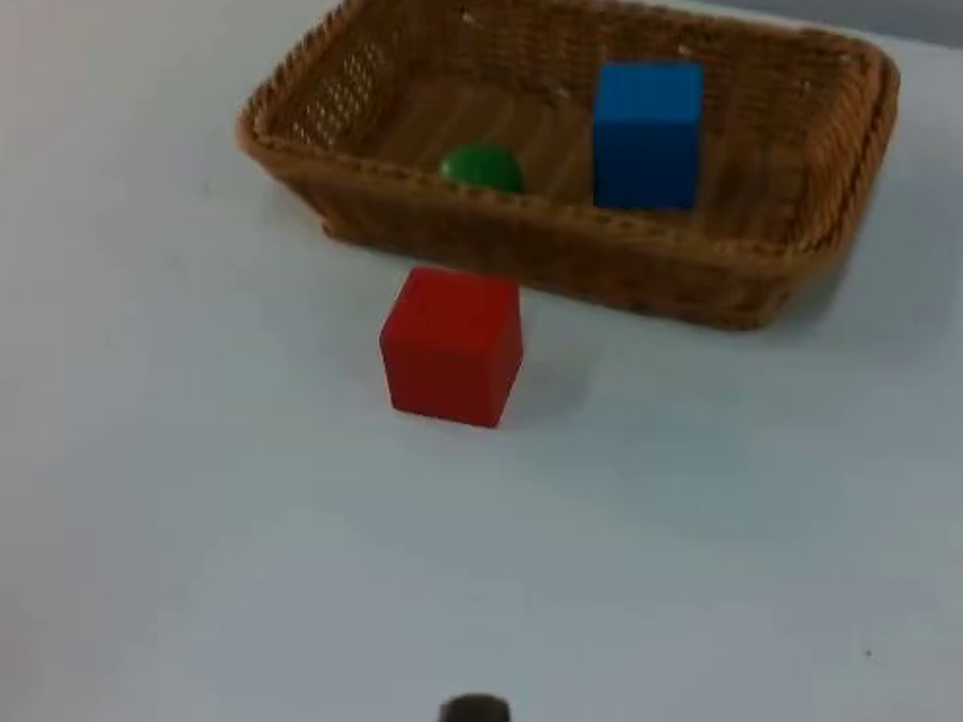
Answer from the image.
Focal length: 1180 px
[request] If I add a logo on one half, which half keeps it off the blue block located at 648,104, left or right?
[reply] Left.
[request] If the blue block located at 648,104 slides left in the image, does the sideways gap between it and the green ball located at 475,162 get smaller?
[reply] Yes.
